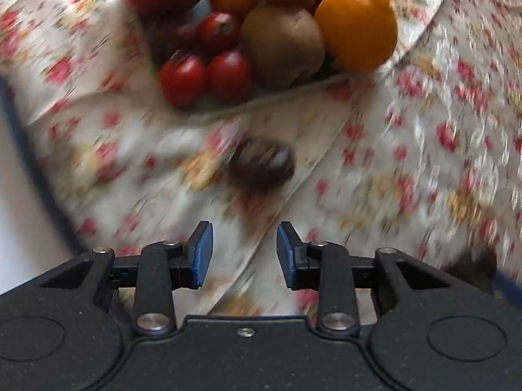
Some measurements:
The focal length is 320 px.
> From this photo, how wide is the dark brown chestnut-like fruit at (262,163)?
4.2 cm
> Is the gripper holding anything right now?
No, the gripper's jaws are open and there is nothing between them.
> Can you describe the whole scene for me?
A black gripper with blue pads on its fingers is above a pale cloth with a red and yellow floral pattern. A dark brown, roundish object lies on the cloth ahead of it. At the top of the view is a group of produce, including small red tomato-like fruits, a brown kiwi-like fruit and an orange one.
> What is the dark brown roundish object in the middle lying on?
On the floral cloth
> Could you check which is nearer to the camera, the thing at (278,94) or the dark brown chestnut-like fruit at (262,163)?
the dark brown chestnut-like fruit
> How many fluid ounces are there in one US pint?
There are 16 US fluid ounces in one US pint.
